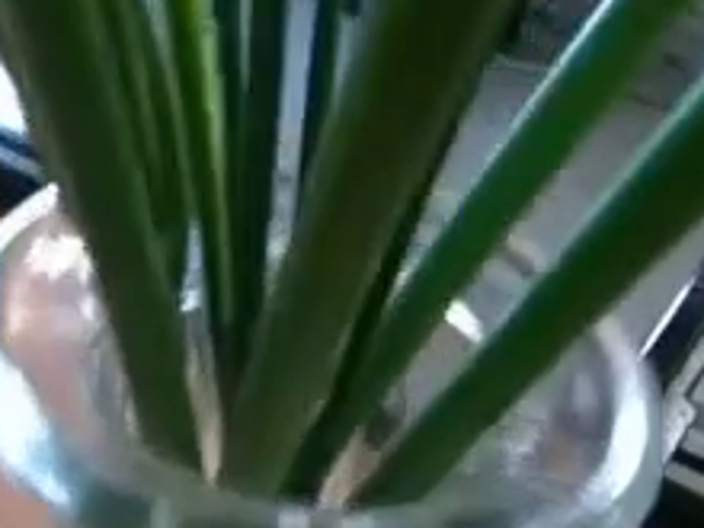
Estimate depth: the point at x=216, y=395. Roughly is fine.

3 inches

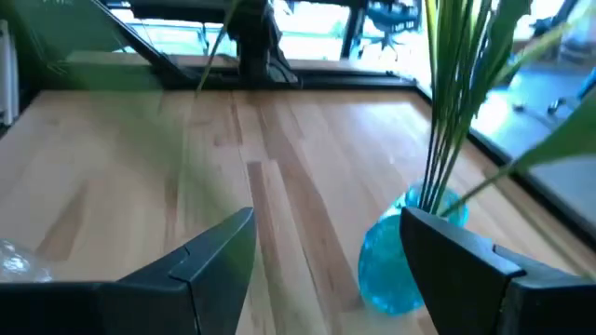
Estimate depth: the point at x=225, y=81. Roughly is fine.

23 inches

